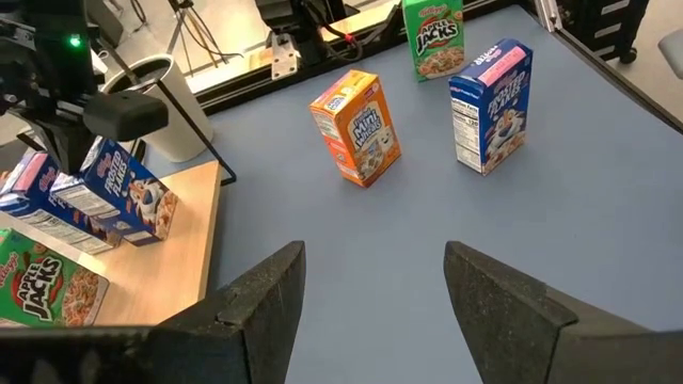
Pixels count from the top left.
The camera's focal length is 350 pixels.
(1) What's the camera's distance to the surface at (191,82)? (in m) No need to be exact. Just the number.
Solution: 0.74
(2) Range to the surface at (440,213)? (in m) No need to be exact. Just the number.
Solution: 0.38
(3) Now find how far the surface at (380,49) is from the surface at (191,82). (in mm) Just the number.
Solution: 413
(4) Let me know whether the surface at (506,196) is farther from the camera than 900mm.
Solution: No.
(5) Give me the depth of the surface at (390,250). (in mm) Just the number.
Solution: 375
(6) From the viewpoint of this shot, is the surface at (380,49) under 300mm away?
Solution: No.
